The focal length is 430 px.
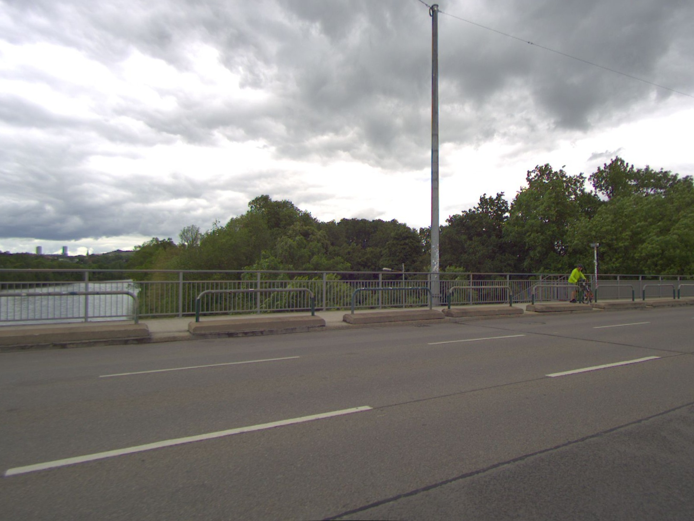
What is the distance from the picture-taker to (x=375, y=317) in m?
12.0

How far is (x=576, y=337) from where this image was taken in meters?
8.97

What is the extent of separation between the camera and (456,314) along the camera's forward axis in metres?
13.5

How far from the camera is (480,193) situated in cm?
5370

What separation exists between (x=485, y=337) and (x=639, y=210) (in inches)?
1412

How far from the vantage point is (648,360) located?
6747mm

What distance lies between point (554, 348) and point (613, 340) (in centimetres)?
198

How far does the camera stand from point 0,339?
26.0 ft

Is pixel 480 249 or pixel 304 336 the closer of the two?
pixel 304 336

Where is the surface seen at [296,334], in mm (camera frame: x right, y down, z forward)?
(-1134, 1601, 9576)

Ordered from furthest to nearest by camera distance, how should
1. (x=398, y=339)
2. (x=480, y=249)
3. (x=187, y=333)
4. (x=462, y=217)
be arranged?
(x=462, y=217)
(x=480, y=249)
(x=187, y=333)
(x=398, y=339)

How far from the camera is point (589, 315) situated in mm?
13805

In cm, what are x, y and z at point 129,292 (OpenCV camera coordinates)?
(-586, 84, 1165)

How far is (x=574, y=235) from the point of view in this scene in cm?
3714

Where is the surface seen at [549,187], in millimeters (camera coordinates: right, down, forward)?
(22376, -7678, 46670)

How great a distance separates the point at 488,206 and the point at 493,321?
45109 mm

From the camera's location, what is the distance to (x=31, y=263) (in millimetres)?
10590

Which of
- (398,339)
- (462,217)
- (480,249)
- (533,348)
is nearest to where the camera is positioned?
(533,348)

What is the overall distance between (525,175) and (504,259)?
10.4m

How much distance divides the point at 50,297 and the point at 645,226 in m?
38.0

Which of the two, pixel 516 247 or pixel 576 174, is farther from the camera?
pixel 516 247

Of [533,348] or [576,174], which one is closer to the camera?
[533,348]

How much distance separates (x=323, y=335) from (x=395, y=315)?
356 cm
